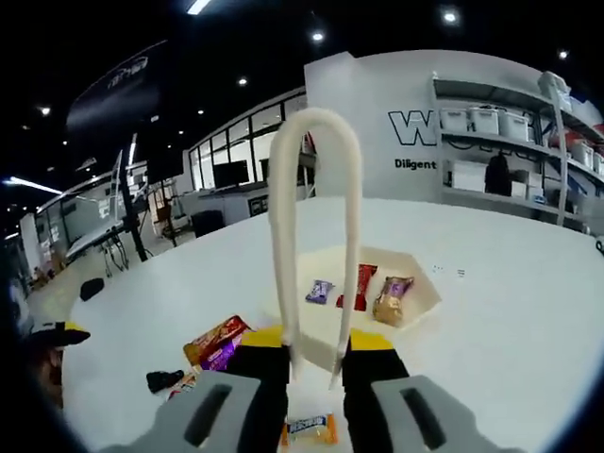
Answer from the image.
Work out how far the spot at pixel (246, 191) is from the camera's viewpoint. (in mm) approx. 2026 millimeters
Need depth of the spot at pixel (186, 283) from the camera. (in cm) approx. 31.3 centimeters
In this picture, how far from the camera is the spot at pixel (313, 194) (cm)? approx. 266.0 centimeters
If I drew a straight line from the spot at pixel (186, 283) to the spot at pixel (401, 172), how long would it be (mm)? approx. 2395 millimeters
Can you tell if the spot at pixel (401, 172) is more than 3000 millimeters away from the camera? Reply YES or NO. NO
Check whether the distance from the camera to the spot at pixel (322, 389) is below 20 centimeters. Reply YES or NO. YES
